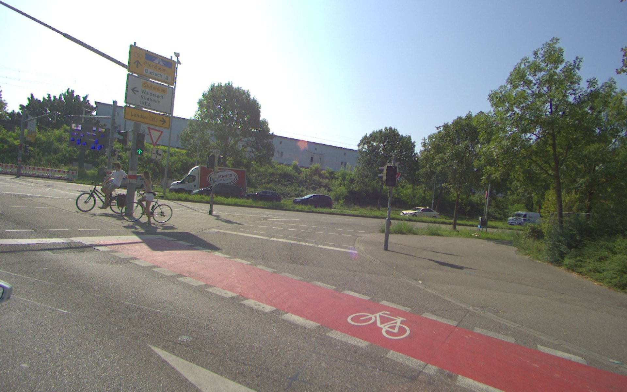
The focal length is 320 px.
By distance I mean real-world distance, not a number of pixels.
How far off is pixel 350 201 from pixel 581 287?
42.9 m

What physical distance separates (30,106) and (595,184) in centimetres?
7832

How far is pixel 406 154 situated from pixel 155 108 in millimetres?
38617

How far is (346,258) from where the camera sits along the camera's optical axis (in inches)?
368

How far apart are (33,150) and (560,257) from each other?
4970 cm

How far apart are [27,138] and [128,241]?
34515 millimetres

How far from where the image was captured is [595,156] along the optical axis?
17.9m

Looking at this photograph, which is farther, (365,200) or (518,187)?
(365,200)

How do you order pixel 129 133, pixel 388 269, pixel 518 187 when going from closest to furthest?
pixel 388 269, pixel 518 187, pixel 129 133

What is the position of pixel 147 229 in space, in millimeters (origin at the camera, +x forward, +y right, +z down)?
(9697, -5047, 728)

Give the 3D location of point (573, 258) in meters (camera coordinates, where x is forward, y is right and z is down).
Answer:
(10.67, 8.56, 1.72)

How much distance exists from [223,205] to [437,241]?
613 inches

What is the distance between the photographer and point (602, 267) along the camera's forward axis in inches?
355

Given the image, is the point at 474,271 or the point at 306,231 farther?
the point at 306,231

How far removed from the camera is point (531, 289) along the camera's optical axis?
771 centimetres

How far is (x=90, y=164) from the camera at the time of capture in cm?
3958

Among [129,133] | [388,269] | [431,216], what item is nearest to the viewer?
[388,269]

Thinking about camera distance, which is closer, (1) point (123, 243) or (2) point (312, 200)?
(1) point (123, 243)

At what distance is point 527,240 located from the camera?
49.3ft

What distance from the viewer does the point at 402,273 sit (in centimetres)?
833

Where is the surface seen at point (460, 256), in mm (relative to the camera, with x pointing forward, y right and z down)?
(12056, 5439, 1859)

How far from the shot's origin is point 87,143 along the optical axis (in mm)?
38587

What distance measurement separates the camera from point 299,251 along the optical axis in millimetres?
9634
